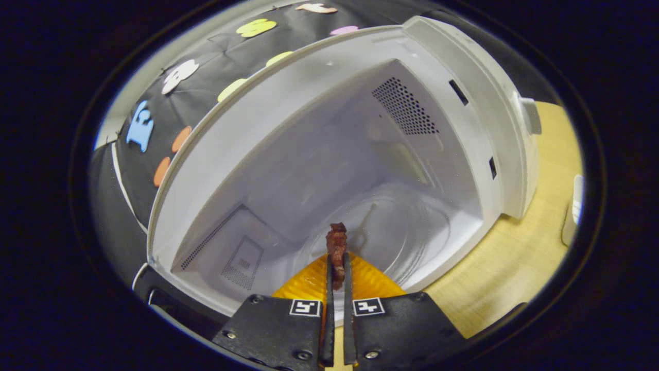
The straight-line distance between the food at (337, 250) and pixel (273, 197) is 22 centimeters.
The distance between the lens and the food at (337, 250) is 14 centimeters.
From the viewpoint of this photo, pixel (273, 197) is 31 centimeters away.
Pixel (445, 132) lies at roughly 9 centimeters from the camera.
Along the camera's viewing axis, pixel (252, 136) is 7 centimeters out.
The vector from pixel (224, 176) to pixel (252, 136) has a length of 3 centimeters.
